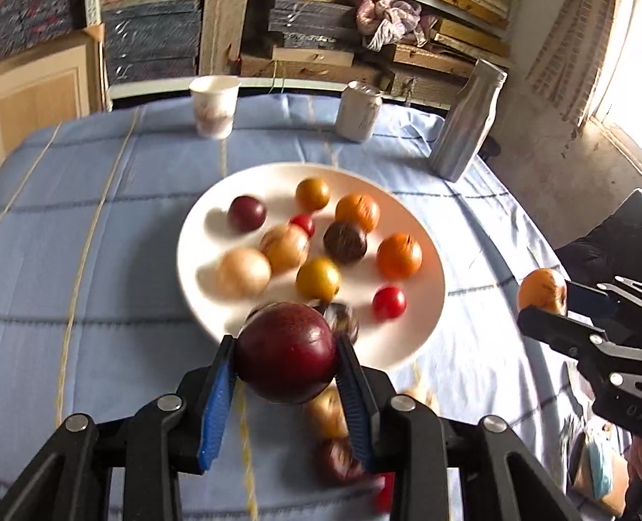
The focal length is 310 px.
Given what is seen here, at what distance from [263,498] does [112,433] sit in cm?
16.9

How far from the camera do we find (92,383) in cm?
19.0

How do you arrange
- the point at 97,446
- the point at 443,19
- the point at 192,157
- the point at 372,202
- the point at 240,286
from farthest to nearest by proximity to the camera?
the point at 443,19
the point at 192,157
the point at 372,202
the point at 240,286
the point at 97,446

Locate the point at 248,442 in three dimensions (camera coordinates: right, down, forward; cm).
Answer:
(-5.0, 13.5, 19.9)

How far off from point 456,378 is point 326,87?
1.299 meters

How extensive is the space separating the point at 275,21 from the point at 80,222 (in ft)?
3.654

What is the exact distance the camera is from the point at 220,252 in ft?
0.941

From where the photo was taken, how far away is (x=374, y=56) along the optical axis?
1.173 metres

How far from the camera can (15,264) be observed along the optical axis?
220 millimetres

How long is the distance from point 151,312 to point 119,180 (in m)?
0.209

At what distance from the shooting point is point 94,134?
15.24 inches

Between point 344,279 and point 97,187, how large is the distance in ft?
1.066

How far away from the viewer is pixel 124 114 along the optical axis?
16.73 inches

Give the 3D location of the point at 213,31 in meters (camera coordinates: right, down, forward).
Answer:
(-0.386, -0.900, 0.929)

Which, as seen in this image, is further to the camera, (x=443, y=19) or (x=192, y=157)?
(x=443, y=19)

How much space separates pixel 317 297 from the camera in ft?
0.843

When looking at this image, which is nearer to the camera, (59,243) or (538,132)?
(59,243)

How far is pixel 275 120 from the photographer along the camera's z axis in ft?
1.607

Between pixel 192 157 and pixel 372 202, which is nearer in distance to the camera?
pixel 372 202

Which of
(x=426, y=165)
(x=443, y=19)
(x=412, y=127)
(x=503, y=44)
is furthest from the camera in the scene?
(x=503, y=44)

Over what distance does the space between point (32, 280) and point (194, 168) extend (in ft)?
0.802

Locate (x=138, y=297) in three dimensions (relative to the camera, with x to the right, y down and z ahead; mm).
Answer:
(-164, 34, 248)

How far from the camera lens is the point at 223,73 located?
1089 millimetres
